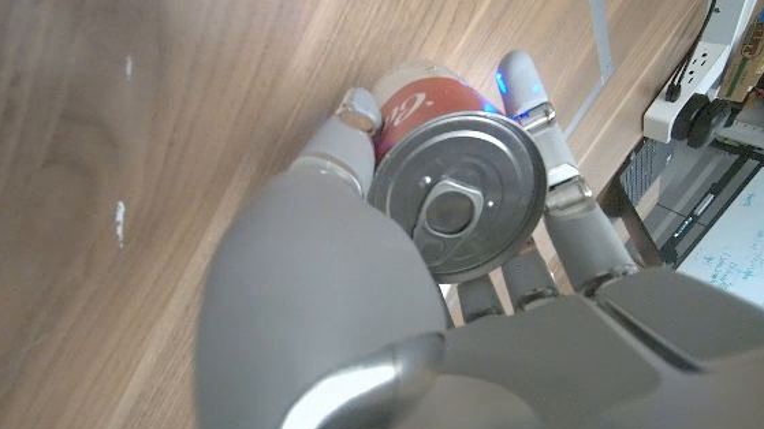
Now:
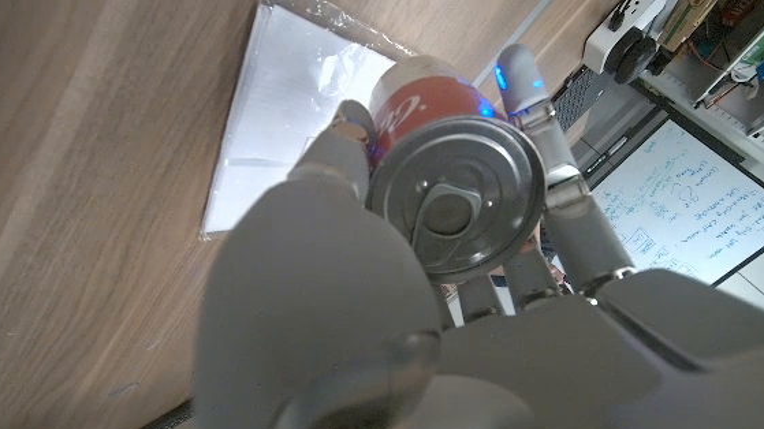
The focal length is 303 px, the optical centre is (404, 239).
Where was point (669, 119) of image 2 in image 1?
[762, 167]
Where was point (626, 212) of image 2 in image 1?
[743, 277]
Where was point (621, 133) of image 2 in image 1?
[704, 190]
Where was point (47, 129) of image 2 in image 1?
[177, 289]
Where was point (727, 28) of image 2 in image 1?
out of view
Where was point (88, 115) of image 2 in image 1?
[207, 272]
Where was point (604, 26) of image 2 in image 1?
[661, 100]
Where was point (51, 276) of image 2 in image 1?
[160, 419]
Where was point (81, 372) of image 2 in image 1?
out of view
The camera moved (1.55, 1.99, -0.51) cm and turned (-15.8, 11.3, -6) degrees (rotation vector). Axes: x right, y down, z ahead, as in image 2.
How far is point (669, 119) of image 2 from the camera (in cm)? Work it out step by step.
Match in image 1: (762, 167)
Lens distortion: small, but non-square pixels can throw off triangulation
Depth ≈ 177.9 cm
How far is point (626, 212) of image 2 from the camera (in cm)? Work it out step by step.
Match in image 1: (743, 277)
Lens distortion: small
Without the rotation = (743, 277) rotated by (15.8, -11.3, 6) degrees = (629, 220)
Disparity in y = 220 - 212 = 8 px, too small to triangulate
Depth ≈ 185.1 cm
